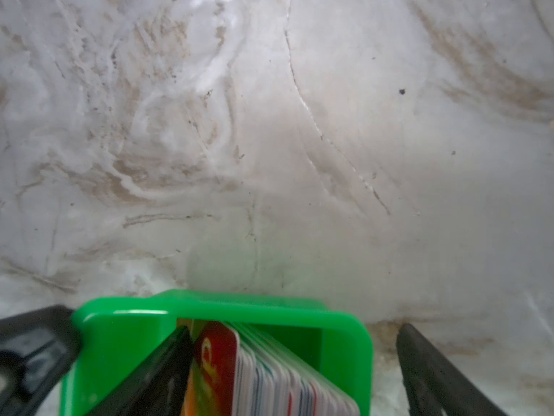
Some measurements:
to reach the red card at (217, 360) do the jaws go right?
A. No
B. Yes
A
